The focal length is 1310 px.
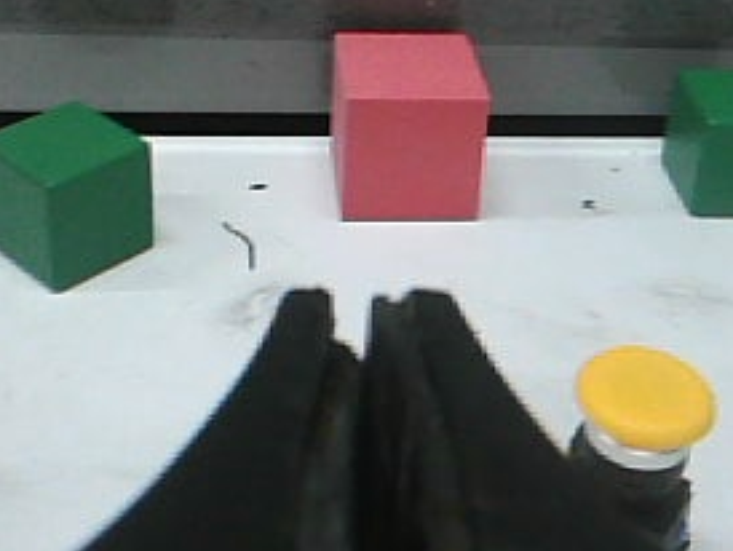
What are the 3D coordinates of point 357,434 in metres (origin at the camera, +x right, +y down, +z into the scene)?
(-0.001, 0.013, 0.111)

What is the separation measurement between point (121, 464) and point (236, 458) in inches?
13.80

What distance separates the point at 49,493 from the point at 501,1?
29.2cm

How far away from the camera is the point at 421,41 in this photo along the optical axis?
1.862 feet

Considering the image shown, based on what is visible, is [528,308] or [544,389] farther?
[528,308]

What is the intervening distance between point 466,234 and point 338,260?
59mm

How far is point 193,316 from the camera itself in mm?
497

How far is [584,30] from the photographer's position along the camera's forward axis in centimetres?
59.0

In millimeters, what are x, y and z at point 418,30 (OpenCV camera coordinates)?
(24, -110, 584)

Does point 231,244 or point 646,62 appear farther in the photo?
point 646,62

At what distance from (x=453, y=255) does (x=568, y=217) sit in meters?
0.06

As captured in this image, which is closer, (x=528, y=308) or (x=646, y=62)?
(x=528, y=308)

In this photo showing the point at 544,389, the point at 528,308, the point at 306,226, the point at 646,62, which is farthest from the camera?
the point at 646,62

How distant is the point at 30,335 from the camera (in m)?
0.48

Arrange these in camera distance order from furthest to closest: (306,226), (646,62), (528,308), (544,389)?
(646,62) > (306,226) > (528,308) > (544,389)

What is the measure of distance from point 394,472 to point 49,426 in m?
0.36

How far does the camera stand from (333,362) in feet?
0.37

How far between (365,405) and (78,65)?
0.49 meters

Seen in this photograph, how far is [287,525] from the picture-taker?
8.2 centimetres

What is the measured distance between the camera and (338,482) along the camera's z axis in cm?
9.8

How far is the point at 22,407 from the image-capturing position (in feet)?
1.48

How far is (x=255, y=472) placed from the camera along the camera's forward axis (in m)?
0.09

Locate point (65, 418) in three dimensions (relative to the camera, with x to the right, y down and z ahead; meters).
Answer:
(-0.100, 0.046, 0.448)
